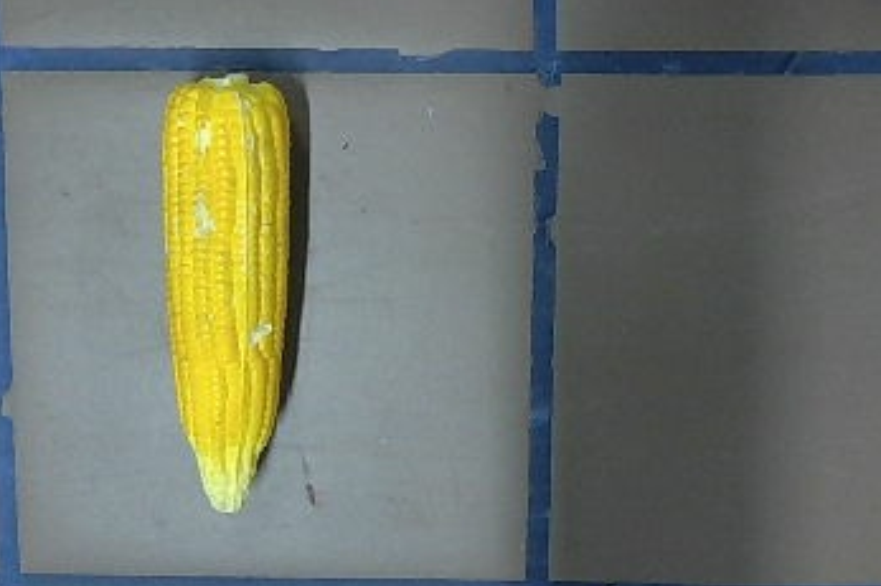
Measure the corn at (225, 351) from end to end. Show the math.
Physical size ≈ 18.3 cm
Edges: (225, 77), (225, 511)
Size in pixels = 511 - 77 = 434 px
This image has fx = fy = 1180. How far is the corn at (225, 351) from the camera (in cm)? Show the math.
Depth = focal length · physical size / size in pixels = 1180 · 18.3 / 434 = 49.8 cm
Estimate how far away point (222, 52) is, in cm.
49.9
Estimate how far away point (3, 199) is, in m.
0.509
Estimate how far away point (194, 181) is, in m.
0.459
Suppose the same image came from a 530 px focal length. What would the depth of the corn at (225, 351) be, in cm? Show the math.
Depth = focal length · physical size / size in pixels = 530 · 18.3 / 434 = 22.3 cm
